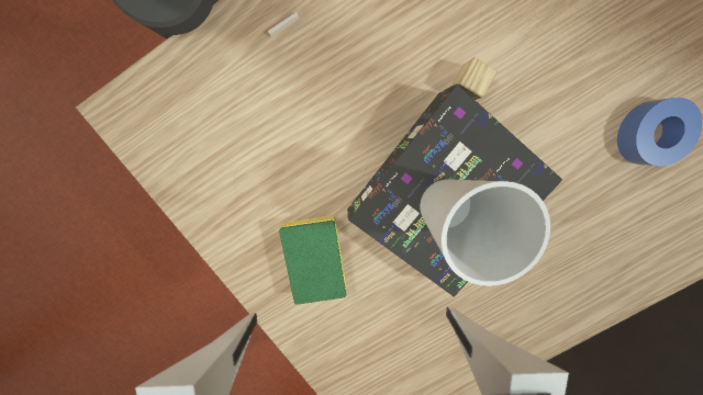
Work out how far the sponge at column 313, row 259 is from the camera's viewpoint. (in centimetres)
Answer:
27.2cm
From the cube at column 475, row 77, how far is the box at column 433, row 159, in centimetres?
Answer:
8.6cm
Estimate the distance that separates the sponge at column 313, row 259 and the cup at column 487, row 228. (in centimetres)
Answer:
16.8cm
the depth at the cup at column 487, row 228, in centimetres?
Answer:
21.5cm
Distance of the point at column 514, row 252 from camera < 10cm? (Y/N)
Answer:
N
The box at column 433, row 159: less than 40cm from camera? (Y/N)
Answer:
Y
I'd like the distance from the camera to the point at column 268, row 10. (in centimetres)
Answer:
24.4cm
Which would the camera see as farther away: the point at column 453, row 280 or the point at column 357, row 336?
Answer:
the point at column 357, row 336
